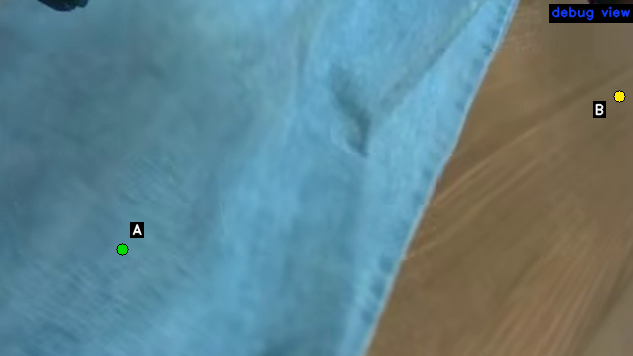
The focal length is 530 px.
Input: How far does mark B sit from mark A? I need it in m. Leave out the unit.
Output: 0.522
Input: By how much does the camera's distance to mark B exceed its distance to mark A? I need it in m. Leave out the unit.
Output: 0.343
